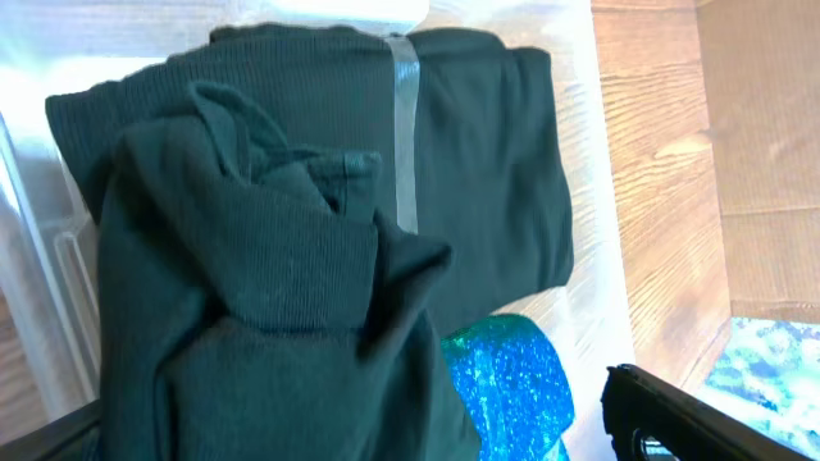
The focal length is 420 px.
[request] The black garment at pixel (314, 74), left of the hand or right of it?
[reply] left
[request] Does the hand have to go higher or lower in its camera image to point at the black garment at pixel (314, 74)?
[reply] up
[request] How far ahead, along the approach direction, is the black garment at pixel (314, 74) from the gripper fingers? Round it. Don't use digits.
[reply] nine centimetres
